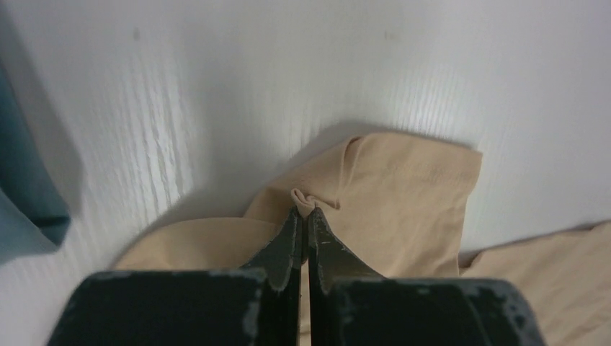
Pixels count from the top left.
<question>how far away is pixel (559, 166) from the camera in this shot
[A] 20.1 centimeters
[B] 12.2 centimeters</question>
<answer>[A]</answer>
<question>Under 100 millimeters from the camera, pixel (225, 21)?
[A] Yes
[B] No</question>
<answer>[B]</answer>
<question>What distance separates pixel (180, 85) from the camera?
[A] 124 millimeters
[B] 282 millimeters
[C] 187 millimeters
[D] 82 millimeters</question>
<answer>[A]</answer>
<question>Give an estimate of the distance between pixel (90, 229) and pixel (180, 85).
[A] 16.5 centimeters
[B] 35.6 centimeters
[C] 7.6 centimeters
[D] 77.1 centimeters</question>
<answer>[C]</answer>
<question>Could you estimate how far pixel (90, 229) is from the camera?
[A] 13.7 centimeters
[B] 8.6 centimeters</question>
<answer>[A]</answer>
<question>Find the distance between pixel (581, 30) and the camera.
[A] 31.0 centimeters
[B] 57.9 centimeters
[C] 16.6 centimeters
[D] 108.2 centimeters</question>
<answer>[C]</answer>
